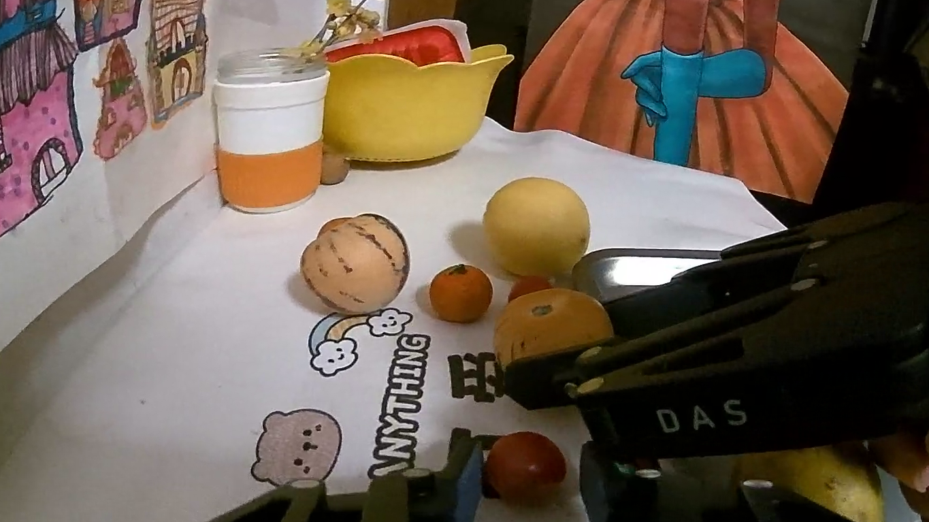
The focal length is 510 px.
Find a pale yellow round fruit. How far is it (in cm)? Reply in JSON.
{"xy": [535, 219], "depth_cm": 25.4}
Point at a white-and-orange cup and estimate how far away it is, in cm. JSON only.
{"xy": [271, 96], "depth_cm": 26.0}
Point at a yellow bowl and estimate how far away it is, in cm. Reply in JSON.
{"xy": [391, 108], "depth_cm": 34.4}
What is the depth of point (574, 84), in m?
0.726
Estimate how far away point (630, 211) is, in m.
0.398
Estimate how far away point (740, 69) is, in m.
0.704
